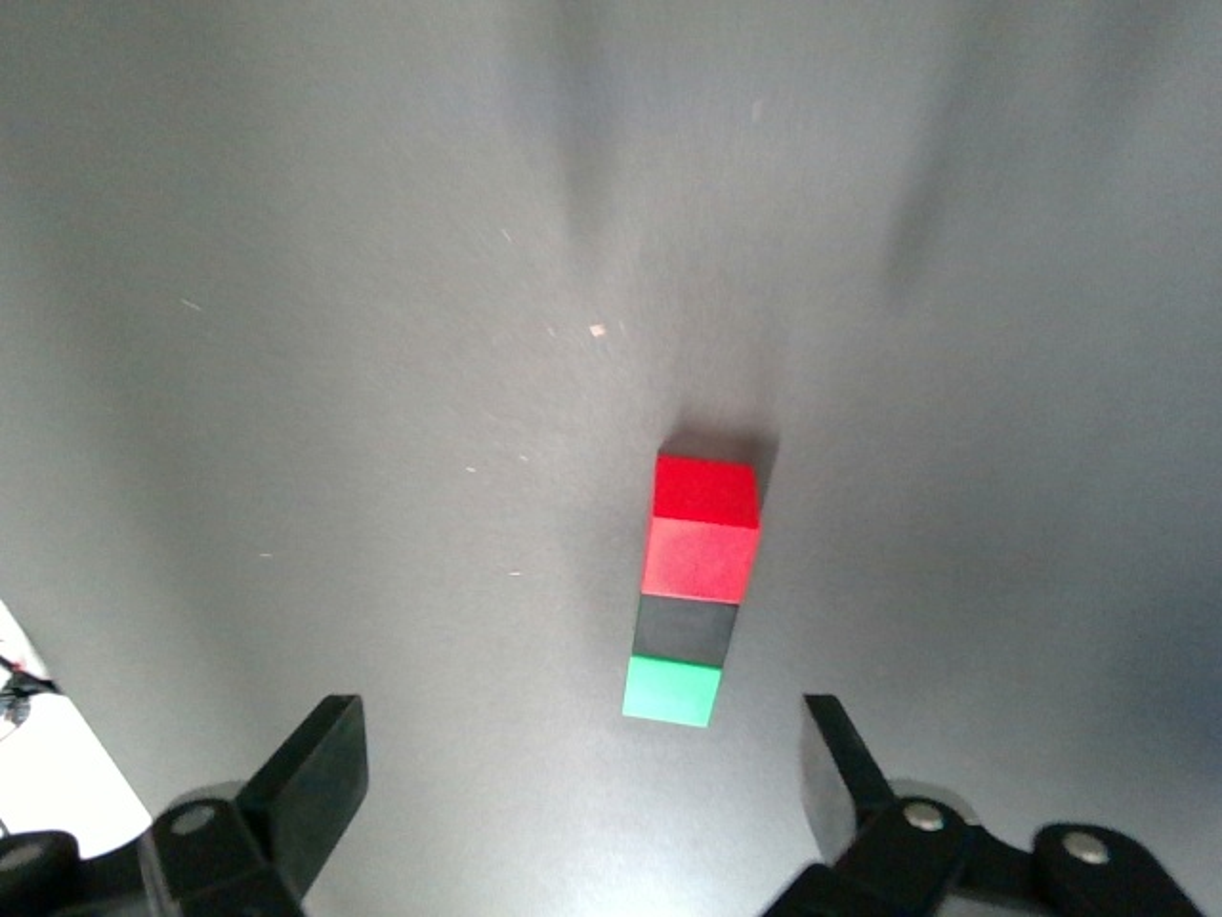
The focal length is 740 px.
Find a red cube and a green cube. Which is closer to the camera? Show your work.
Red cube: pixel (701, 539), depth ~ 24.0 cm
Green cube: pixel (673, 692), depth ~ 28.9 cm
Comparison: 24.0 < 28.9
Answer: red cube
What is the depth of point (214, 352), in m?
0.258
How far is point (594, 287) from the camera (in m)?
0.230
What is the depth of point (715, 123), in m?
0.199
